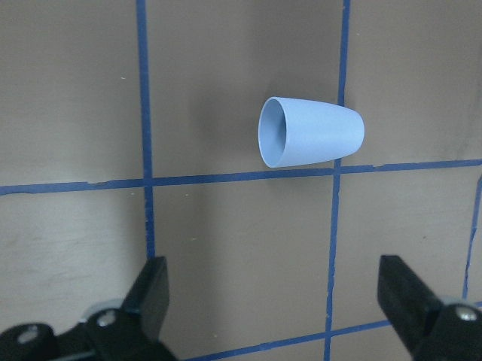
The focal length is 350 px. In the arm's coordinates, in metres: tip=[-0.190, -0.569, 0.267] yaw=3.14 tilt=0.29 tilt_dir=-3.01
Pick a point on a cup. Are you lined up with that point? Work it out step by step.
Cup: pixel (302, 131)
Spot straight below the gripper: (197, 175)
Error right in the image ≈ 0.102 m
Error up in the image ≈ 0.051 m
Image right, in the arm's axes = (cos(yaw), sin(yaw)) = (cos(3.14), sin(3.14)) = (-1.000, 0.002)
Image up, in the arm's axes = (-sin(yaw), cos(yaw)) = (-0.002, -1.000)
Move = error right × image right + error up × image up = 0.102 × (-1.000, 0.002) + 0.051 × (-0.002, -1.000) = (-0.102, -0.051) m
Target = tip + move = (-0.190, -0.569) + (-0.102, -0.051) = (-0.292, -0.620) m
Distance to move = √((-0.102)² + (-0.051)²) = 0.114 m
Lined up (within 0.02 m)? 0.114 ≥ 0.02, so no
